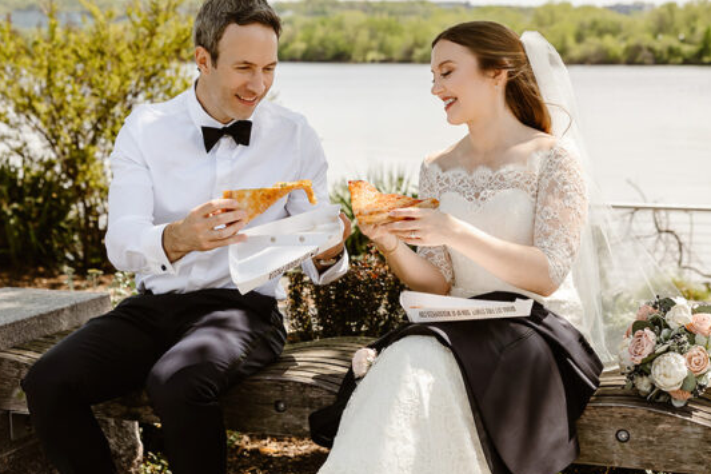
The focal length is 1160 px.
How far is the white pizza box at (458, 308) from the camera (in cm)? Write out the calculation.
Edge pixels: (400, 305), (530, 314)
Physical span ≈ 35.5 cm
Apparent span = √((530 - 400)² + (314 - 305)²) = 130 px
Distance from the camera = focal length × physical span / apparent span = 1160 × 35.5 / 130 = 316.8 cm
